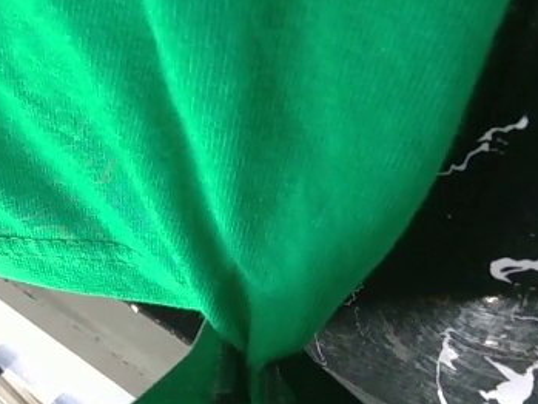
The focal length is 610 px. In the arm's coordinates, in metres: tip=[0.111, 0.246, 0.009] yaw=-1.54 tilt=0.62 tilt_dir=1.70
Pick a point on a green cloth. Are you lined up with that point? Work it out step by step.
Green cloth: at (178, 85)
Going straight down, the gripper lands at: (259, 307)
Gap right in the picture ~ -0.001 m
Gap up in the picture ~ 0.079 m
Picture right, in the arm's axes = (cos(yaw), sin(yaw)) = (cos(-1.54), sin(-1.54)) = (0.031, -1.000)
Picture up, in the arm's axes = (-sin(yaw), cos(yaw)) = (1.000, 0.031)
Move = gap right * picture right + gap up * picture up = -0.001 * (0.031, -1.000) + 0.079 * (1.000, 0.031) = (0.079, 0.003) m
Goal = tip + move = (0.111, 0.246) + (0.079, 0.003) = (0.190, 0.249) m
Length of the move = sqrt(0.079**2 + 0.003**2) = 0.079 m
Lined up (within 0.02 m)? 0.079 >= 0.02, so no
